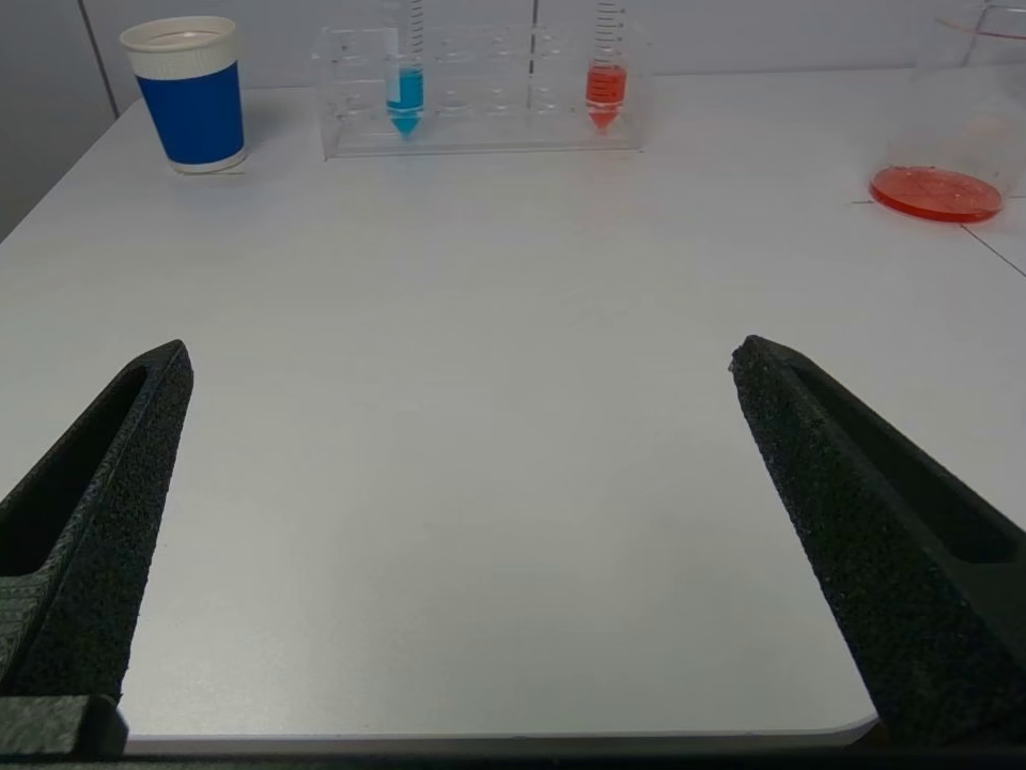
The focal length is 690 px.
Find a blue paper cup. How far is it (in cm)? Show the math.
Position in the image: (183, 49)
Edge pixels: (145, 99), (239, 91)
Span in the image = √((239 - 145)² + (99 - 91)²) = 94 px
Real span ≈ 6.5 cm
Distance = focal length · real span / span in the image = 690 · 6.5 / 94 = 47.7 cm
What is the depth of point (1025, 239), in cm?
41.0
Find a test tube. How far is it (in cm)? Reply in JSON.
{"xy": [606, 92], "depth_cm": 50.5}
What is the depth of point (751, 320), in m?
0.361
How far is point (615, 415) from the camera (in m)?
0.310
